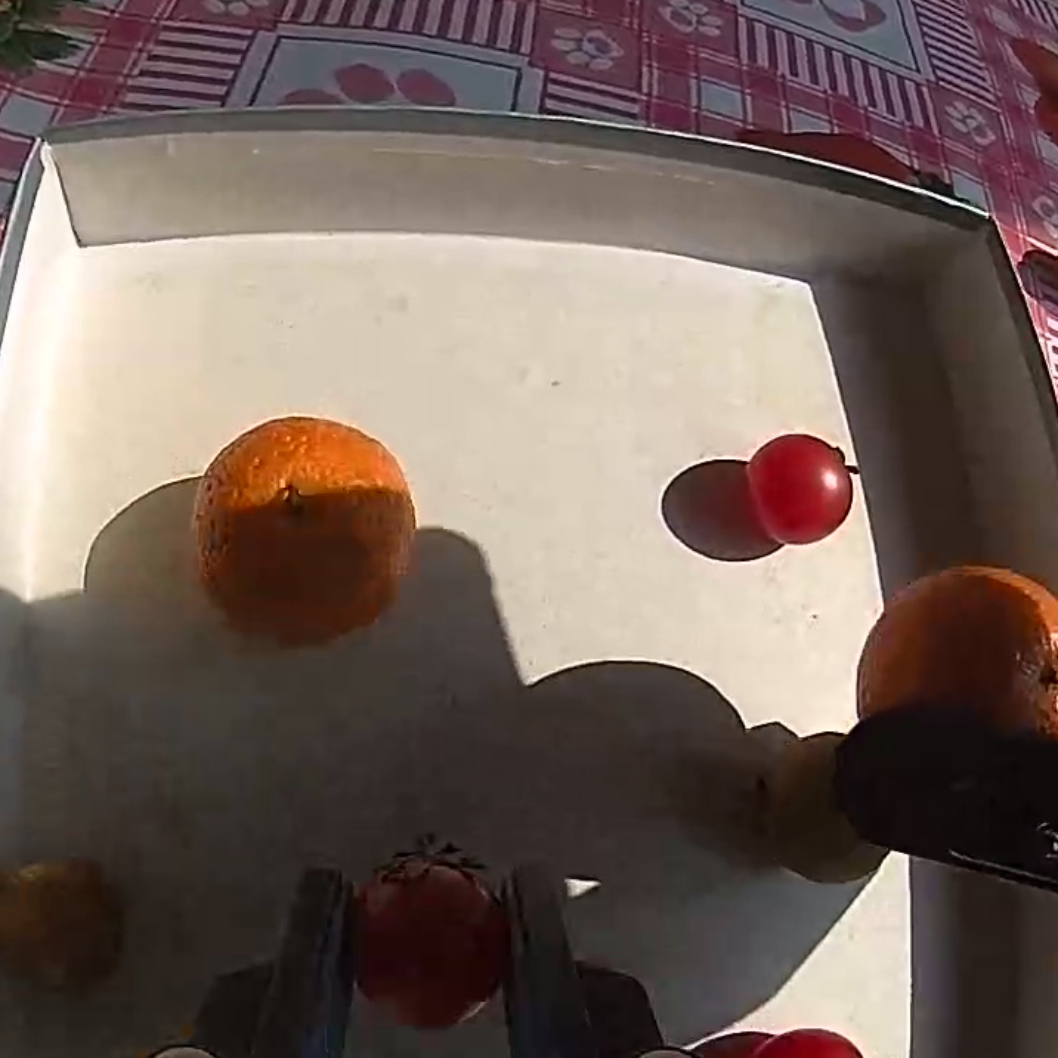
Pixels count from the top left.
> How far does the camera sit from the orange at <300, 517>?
About 136mm
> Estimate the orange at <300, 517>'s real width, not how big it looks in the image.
About 35mm
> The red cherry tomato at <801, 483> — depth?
About 160mm
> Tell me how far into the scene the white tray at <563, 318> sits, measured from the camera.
About 183mm
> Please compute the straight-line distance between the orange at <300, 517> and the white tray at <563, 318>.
About 84mm
